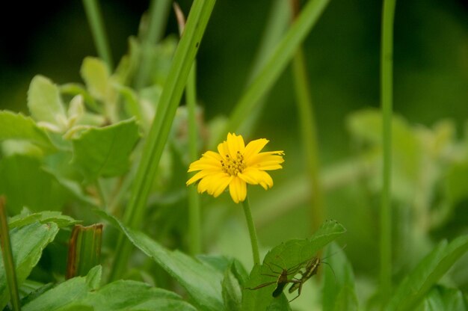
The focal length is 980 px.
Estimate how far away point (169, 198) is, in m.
0.34
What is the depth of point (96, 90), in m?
0.35
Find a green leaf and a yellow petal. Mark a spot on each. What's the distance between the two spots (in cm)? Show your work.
Green leaf: pixel (42, 219), depth ≈ 24.5 cm
Yellow petal: pixel (201, 175), depth ≈ 24.9 cm
Gap in the image plane ≈ 4.1 cm
Depth gap = 24.9 − 24.5 = 0.4 cm
Straight-line distance = √(gap in the image plane² + depth gap²) = √(4.1² + 0.4²) = 4.1 cm
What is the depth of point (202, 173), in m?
0.25
